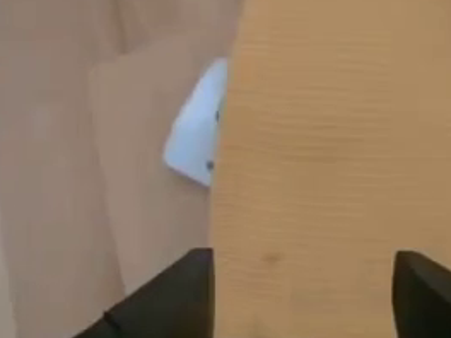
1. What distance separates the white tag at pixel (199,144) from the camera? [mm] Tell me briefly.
The white tag at pixel (199,144) sits 204 millimeters from the camera.
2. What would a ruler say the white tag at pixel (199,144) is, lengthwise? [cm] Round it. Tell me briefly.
The object referred to as the white tag at pixel (199,144) is roughly 4 centimeters long.
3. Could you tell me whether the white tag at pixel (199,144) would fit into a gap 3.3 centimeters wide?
yes
